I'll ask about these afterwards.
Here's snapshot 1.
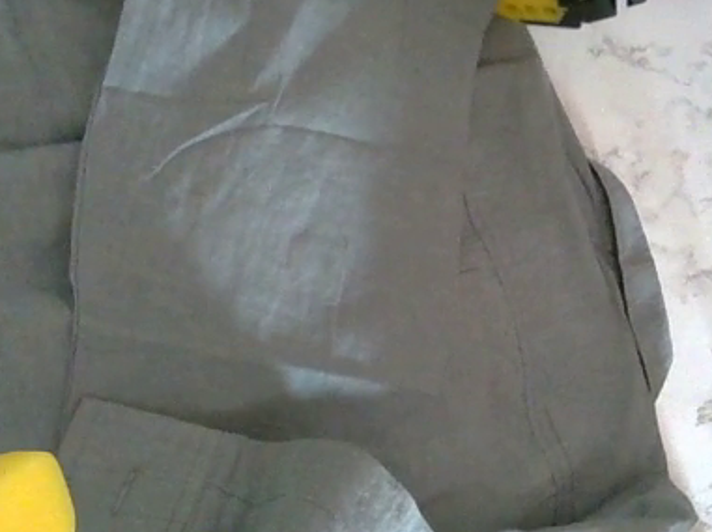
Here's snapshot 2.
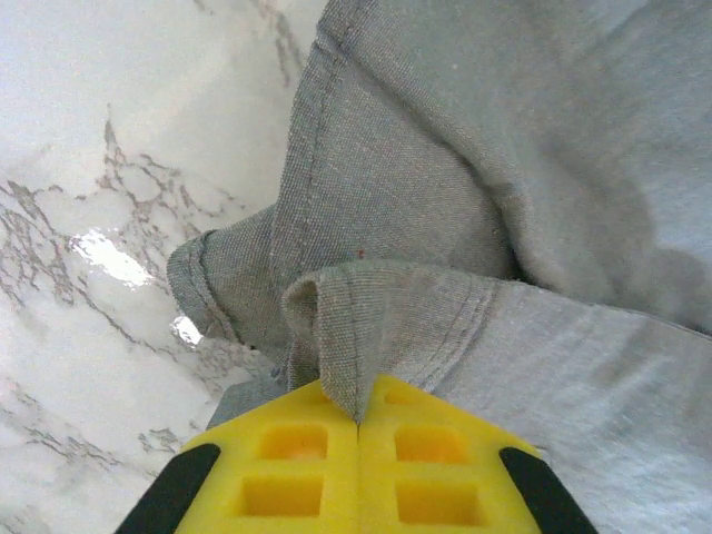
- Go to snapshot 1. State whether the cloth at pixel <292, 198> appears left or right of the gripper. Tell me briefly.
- Going by the photo, left.
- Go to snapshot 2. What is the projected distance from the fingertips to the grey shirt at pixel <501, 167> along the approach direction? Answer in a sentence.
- The grey shirt at pixel <501, 167> is 5.1 centimeters ahead.
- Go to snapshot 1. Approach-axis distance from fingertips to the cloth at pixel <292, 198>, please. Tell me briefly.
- Roughly 23.4 centimeters.
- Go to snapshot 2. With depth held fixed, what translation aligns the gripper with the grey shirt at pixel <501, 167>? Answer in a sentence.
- The offset is 3.9 centimeters to the right and 3.7 centimeters up.
